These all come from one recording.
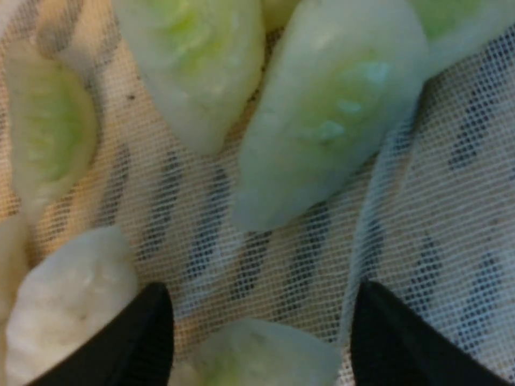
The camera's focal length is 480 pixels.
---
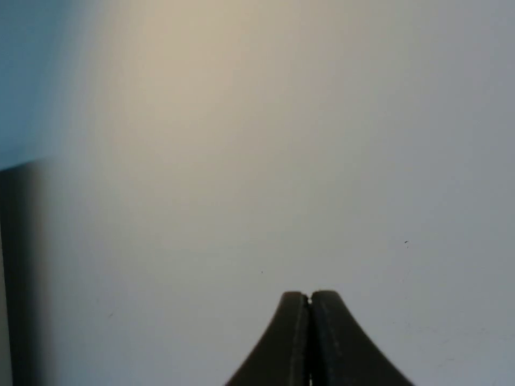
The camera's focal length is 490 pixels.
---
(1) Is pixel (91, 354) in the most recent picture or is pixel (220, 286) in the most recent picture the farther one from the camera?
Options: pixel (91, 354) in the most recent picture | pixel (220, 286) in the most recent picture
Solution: pixel (91, 354) in the most recent picture
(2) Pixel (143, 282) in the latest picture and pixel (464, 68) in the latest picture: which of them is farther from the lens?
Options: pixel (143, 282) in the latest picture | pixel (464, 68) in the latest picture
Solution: pixel (143, 282) in the latest picture
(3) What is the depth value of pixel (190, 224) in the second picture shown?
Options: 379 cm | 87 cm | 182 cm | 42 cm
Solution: 87 cm
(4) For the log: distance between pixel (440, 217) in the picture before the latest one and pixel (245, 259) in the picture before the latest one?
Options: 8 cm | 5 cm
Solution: 5 cm
